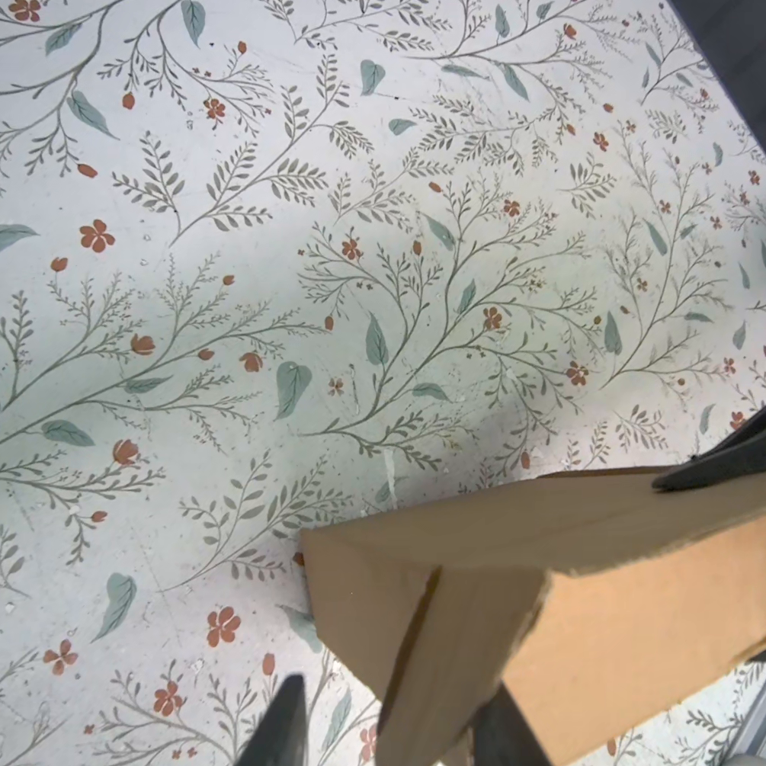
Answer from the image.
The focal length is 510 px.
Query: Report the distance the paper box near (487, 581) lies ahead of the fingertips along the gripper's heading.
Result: Close to 1.6 cm.
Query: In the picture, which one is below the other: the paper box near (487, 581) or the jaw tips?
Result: In the picture, the jaw tips are below the paper box near (487, 581).
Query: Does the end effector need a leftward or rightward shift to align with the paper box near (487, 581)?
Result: Going by the photo, right.
